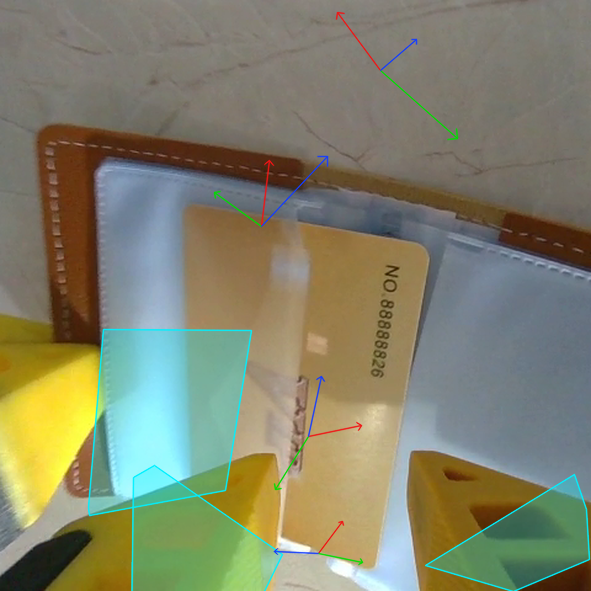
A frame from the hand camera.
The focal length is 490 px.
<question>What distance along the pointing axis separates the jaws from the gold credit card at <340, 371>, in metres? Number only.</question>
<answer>0.019</answer>
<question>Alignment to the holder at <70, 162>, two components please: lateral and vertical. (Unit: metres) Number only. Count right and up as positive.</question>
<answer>-0.060, +0.052</answer>
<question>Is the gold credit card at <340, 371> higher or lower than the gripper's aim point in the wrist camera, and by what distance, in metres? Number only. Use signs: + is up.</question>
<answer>+0.012</answer>
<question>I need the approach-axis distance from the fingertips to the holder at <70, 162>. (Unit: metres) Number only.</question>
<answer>0.041</answer>
